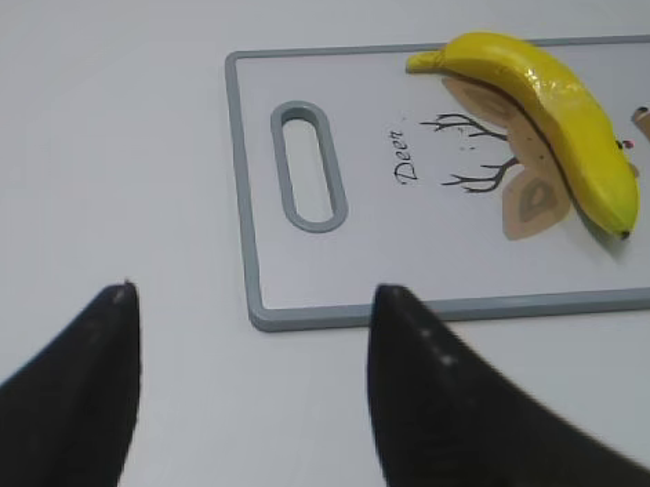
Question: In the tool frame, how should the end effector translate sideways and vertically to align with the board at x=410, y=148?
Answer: right by 11.1 centimetres and down by 8.4 centimetres

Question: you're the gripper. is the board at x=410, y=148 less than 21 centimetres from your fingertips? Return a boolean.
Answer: false

